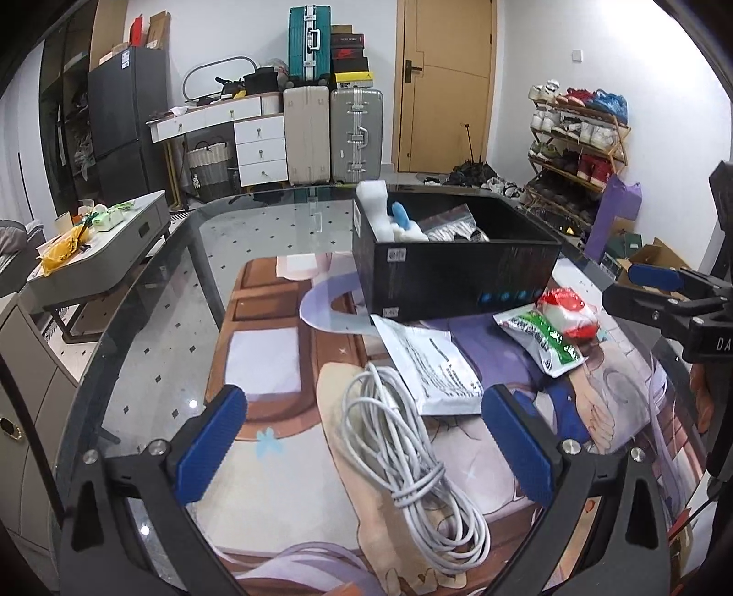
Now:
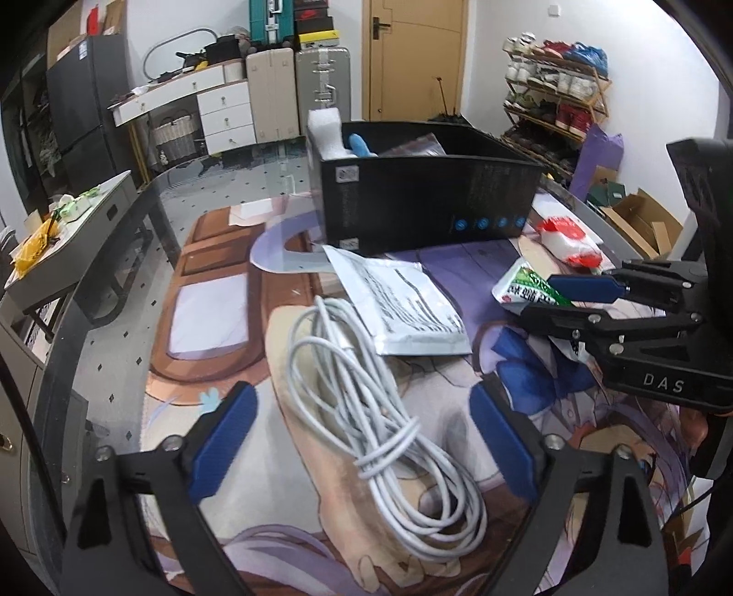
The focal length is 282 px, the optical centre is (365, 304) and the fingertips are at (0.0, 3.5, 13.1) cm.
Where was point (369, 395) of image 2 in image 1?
[410, 445]
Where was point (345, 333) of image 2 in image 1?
[393, 396]
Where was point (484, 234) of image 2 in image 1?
[505, 304]
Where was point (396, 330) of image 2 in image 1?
[432, 395]
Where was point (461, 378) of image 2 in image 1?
[477, 433]
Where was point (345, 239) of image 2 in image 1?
[388, 307]
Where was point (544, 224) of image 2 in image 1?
[547, 297]
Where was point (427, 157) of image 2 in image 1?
[462, 235]
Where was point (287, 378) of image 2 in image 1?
[339, 427]
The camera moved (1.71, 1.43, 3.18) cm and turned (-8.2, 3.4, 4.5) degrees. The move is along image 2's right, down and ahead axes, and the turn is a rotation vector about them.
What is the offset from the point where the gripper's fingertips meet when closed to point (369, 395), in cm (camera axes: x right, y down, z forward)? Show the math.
Match in image 1: (410, 445)
Lens distortion: too large to triangulate
Depth ≈ 9.8 cm
Right of the camera = (x - centre x) · depth / focal length = (369 - 365) · 9.8 / 282 = 0.1 cm
Down from the camera = (y - centre y) · depth / focal length = (395 - 304) · 9.8 / 282 = 3.2 cm
From the fingertips = (right, down, depth) - fingertips = (0.1, 3.2, 9.8) - (0.0, 3.5, 13.1) = (0.1, -0.3, -3.3) cm
Between the fingers? maybe
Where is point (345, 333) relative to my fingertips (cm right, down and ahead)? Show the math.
Match in image 1: (393, 396)
Lens distortion: small
With the camera's turn undone = (393, 396) rotated by (8.2, -3.4, -4.5) degrees = (381, 351)
Parallax in x = 381 - 345 = 36 px
Pixels from centre = 381 - 365 = 16 px
Depth = (focal length · move right - pixels from centre · move ahead) / parallax = (282 · 1.71 - 16 · 3.18) / 36 = (482.22 - 50.88) / 36 = 431.34 / 36 = 12.0 cm
Right of the camera = (x - centre x) · depth / focal length = (345 - 365) · 12.0 / 282 = -0.9 cm
Down from the camera = (y - centre y) · depth / focal length = (333 - 304) · 12.0 / 282 = 1.2 cm
From the fingertips = (right, down, depth) - fingertips = (-0.9, 1.2, 12.0) - (0.0, 3.5, 13.1) = (-0.9, -2.3, -1.1) cm
Between the fingers? no
